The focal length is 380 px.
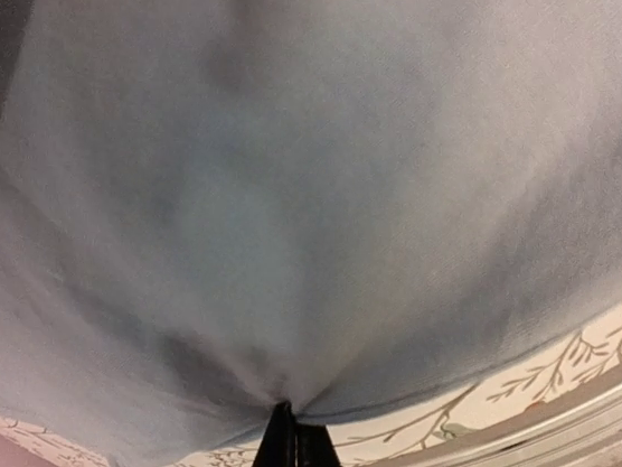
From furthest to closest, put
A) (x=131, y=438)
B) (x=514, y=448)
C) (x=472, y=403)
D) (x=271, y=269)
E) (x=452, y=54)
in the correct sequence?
(x=131, y=438) > (x=514, y=448) > (x=472, y=403) > (x=271, y=269) > (x=452, y=54)

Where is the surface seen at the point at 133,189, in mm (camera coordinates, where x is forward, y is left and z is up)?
(60, 30, 7)

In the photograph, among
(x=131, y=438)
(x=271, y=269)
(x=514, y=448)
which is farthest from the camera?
(x=131, y=438)

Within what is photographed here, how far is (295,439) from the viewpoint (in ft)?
0.243

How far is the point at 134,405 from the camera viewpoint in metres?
0.115

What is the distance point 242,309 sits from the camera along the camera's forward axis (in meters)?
0.075

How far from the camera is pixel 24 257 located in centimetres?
7.3

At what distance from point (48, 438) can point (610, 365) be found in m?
0.305

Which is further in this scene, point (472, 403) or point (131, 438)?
point (131, 438)

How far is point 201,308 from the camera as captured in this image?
77 millimetres

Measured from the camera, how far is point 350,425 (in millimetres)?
100

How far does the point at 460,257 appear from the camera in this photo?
0.061 metres

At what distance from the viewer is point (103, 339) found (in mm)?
90

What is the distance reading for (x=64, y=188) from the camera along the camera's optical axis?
61 mm

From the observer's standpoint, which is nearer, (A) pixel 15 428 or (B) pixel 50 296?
(B) pixel 50 296

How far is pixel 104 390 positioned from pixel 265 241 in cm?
9.5

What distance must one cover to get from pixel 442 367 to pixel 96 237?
0.079m

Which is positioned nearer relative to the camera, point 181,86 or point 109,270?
point 181,86

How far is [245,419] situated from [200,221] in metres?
0.073

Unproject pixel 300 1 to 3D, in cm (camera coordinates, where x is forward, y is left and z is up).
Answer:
(4.2, 0.1, 2.9)

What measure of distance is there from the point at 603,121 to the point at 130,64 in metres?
0.071

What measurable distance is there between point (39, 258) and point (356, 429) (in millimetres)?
96

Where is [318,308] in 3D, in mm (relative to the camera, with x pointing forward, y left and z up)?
(73, -1, -14)
